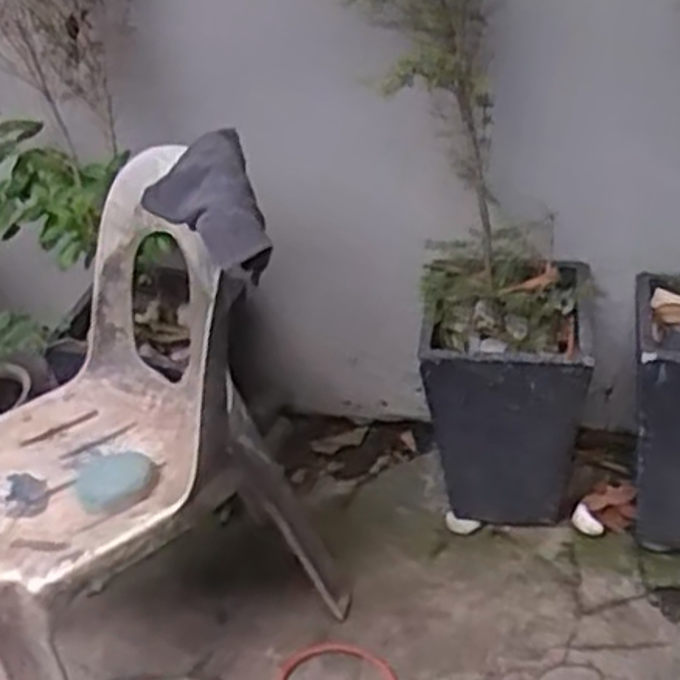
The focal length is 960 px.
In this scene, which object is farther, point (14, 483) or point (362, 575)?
point (362, 575)

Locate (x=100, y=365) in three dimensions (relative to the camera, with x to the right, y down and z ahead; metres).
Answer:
(-0.426, 0.043, 1.774)

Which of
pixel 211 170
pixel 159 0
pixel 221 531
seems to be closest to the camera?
pixel 211 170

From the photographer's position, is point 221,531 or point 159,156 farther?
point 221,531

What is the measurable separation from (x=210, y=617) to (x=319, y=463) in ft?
1.508

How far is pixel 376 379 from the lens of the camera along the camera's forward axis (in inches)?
80.31

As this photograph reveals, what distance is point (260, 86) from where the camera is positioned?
5.723ft

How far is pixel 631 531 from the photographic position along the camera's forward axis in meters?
1.783

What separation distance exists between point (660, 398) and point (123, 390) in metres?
0.927

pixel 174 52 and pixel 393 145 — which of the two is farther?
pixel 174 52

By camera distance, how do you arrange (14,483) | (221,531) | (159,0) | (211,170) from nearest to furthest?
(211,170)
(14,483)
(159,0)
(221,531)

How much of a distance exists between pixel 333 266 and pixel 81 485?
638mm

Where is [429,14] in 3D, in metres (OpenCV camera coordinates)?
(0.133, -0.488, 1.399)

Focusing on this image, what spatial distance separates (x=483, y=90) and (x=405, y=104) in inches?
5.12

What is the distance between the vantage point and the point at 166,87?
6.189 ft

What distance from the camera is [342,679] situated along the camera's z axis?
1.641m

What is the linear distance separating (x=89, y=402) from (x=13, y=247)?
414 millimetres

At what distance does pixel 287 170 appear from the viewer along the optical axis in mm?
1823

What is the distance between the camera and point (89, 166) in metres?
1.844

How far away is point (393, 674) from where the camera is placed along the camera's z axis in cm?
163.0

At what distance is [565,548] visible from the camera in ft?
5.902

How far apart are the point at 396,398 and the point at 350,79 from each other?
2.466 feet

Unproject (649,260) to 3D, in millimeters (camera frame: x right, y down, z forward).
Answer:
(587, -150, 1768)
